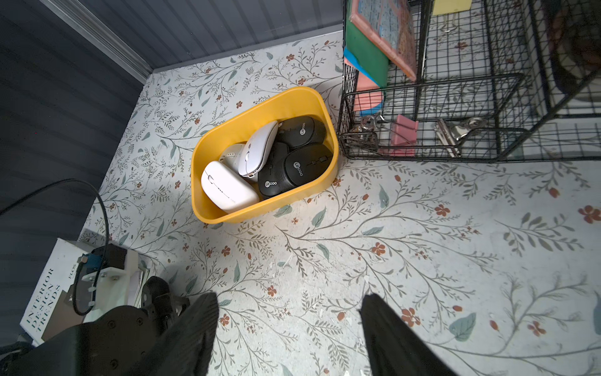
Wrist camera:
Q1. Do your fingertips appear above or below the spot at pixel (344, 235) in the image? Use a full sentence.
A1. In the image, the fingertips are below the spot at pixel (344, 235).

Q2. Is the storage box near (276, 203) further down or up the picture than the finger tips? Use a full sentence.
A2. In the picture, the storage box near (276, 203) appears further up.

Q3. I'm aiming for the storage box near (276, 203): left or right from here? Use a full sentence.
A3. The side of the gripper that the storage box near (276, 203) is on is the left.

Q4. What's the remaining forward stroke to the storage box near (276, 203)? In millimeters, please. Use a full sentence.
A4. The along-axis distance from the fingertips to the storage box near (276, 203) works out to 202 millimeters.

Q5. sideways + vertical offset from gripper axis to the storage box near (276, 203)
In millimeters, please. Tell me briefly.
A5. Move 24 millimeters left and 74 millimeters down.

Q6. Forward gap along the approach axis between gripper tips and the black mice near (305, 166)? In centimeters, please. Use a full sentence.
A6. The remaining forward travel before the fingers are even with the black mice near (305, 166) is 22.1 centimeters.

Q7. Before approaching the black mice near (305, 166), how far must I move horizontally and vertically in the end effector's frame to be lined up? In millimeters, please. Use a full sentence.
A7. It's 18 millimeters right and 26 millimeters down in the gripper's frame.

